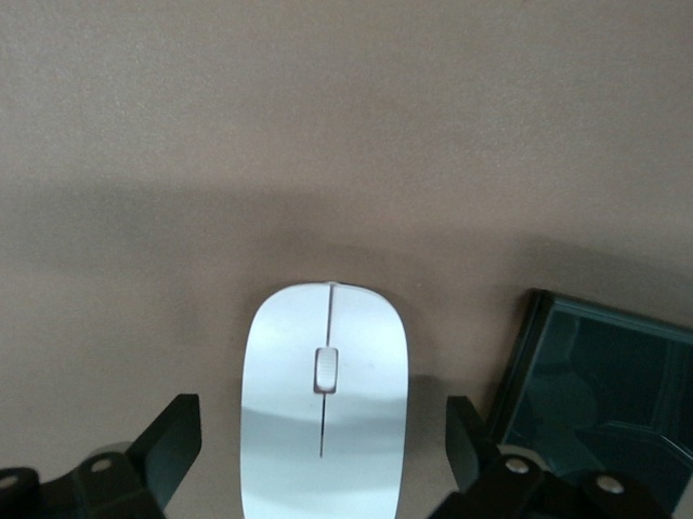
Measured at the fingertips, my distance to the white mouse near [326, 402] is 33mm.
